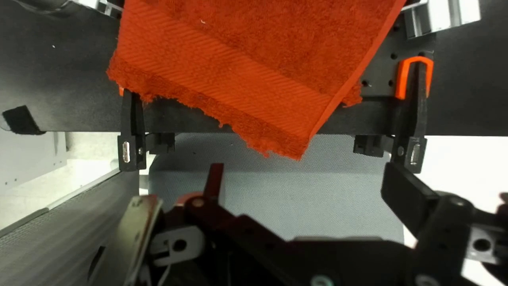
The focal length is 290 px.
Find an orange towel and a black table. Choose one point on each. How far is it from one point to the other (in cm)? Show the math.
Orange towel: pixel (245, 51), depth ≈ 26.7 cm
Black table: pixel (63, 79), depth ≈ 30.5 cm
Offset in the image plane ≈ 19.3 cm
Depth offset = 30.5 - 26.7 = 3.8 cm
Total distance = √(offset in the image plane² + depth offset²) = √(19.3² + 3.8²) = 19.7 cm
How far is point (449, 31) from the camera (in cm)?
27.9
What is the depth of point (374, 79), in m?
0.282
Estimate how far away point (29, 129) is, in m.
0.312
